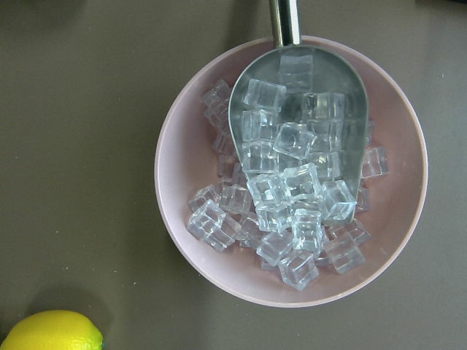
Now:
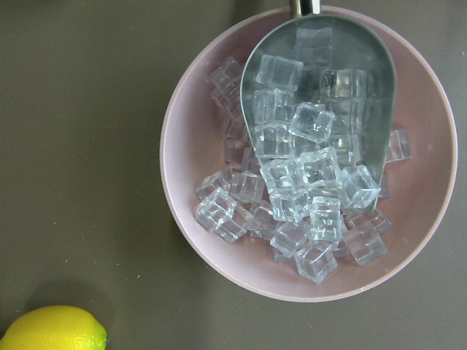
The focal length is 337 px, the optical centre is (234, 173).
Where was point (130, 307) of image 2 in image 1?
[126, 313]
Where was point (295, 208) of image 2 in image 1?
[278, 219]
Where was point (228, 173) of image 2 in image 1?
[219, 186]
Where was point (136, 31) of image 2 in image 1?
[137, 54]
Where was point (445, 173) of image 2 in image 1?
[417, 189]
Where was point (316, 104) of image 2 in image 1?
[299, 124]
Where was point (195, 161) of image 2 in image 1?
[189, 174]
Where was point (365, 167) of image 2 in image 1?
[343, 182]
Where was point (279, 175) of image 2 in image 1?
[264, 189]
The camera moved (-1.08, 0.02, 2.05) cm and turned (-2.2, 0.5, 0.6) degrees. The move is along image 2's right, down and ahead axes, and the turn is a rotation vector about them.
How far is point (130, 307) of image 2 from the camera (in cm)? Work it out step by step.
Same point in image 1: (126, 313)
Lens distortion: small
Corrected for the turn = (126, 313) rotated by (2.2, -0.5, -0.6) degrees = (126, 300)
Shift in y = 300 − 307 = -7 px, too small to triangulate
Depth by eye ≈ 33.9 cm
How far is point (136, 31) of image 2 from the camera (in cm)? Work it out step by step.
Same point in image 1: (137, 54)
Lens distortion: small
Corrected for the turn = (137, 54) rotated by (2.2, -0.5, -0.6) degrees = (131, 40)
Shift in y = 40 − 31 = 9 px, too small to triangulate
Depth by eye ≈ 32.0 cm
